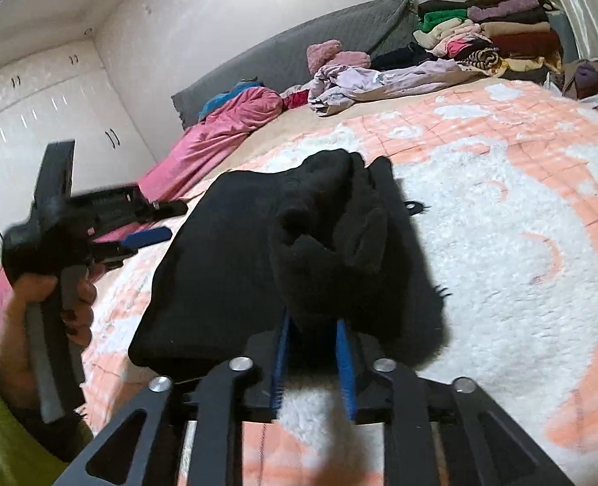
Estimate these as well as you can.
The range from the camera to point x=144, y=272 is 408 mm.
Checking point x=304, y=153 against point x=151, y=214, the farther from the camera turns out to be point x=304, y=153.
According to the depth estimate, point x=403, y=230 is 183 mm from the camera.
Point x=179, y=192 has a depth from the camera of 851 mm.
